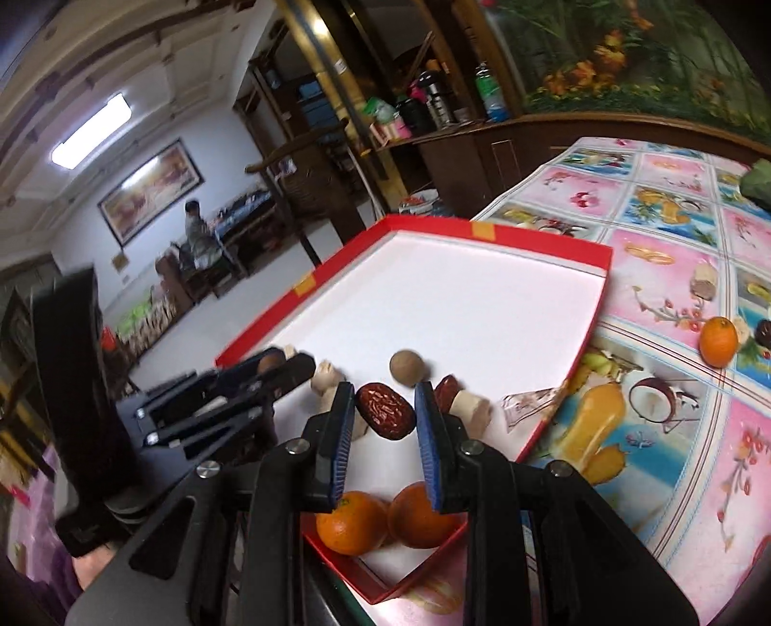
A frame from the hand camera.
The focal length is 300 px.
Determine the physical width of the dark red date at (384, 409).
Looks like 0.017 metres.

